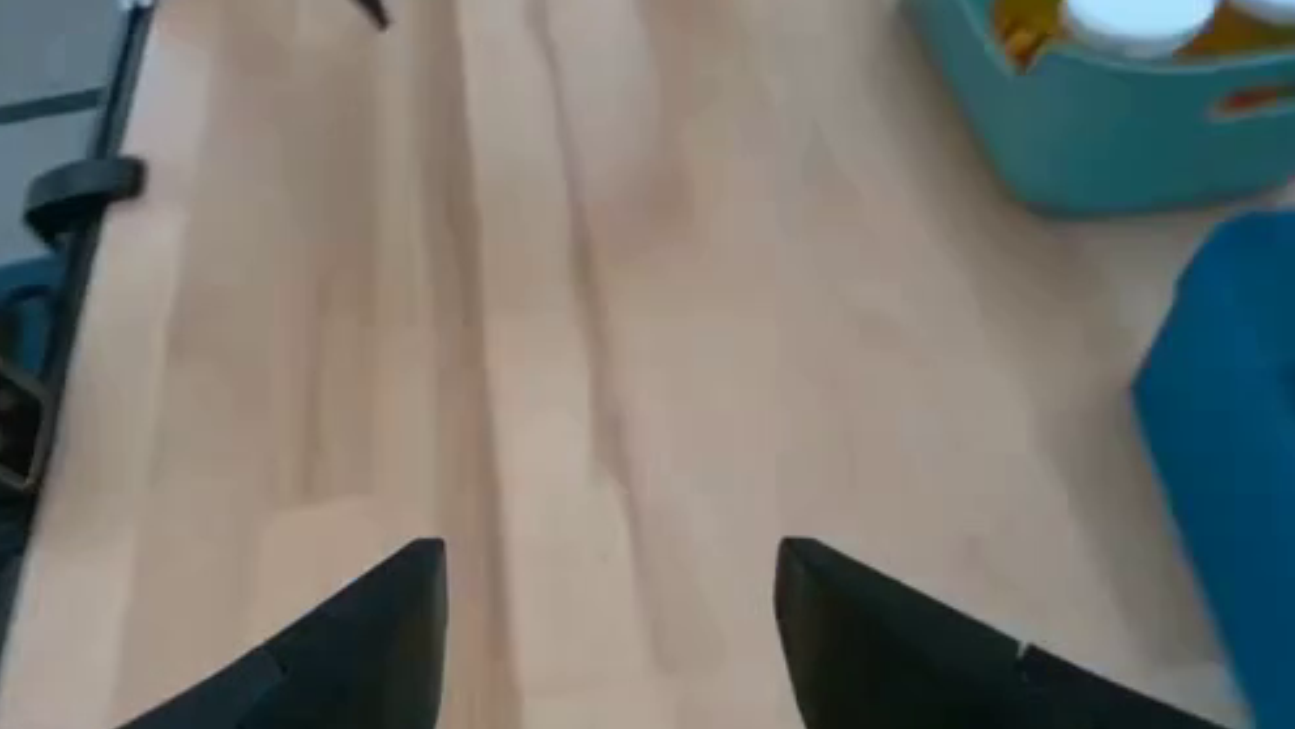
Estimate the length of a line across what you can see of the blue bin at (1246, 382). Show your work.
True size ≈ 13.7 cm
Opposite edges: (1246, 218), (1246, 696)
Apparent size = 696 - 218 = 478 px
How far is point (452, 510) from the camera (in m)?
0.304
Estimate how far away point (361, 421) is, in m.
0.329
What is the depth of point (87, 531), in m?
0.322
